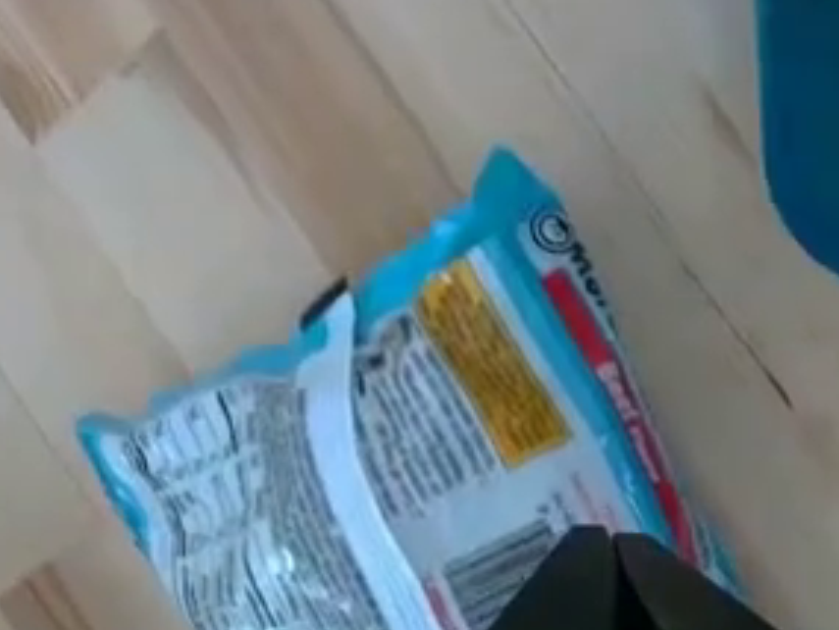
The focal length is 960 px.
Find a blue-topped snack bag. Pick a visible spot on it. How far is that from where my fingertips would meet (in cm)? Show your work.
Where the fingertips would meet: at (618, 574), depth ≈ 10.9 cm
Blue-topped snack bag: at (351, 487), depth ≈ 17.5 cm
Forward = object depth - fingertip depth = 17.5 - 10.9 = 6.6 cm
Right of the fingertips ≈ -4.2 cm
Down from the fingertips ≈ -0.5 cm
Distance = √(forward² + right² + down²) = √(6.6² + (-4.2)² + (-0.5)²) = 7.8 cm
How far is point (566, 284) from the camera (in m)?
0.182
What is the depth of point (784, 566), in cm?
20.4
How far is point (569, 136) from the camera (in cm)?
19.7
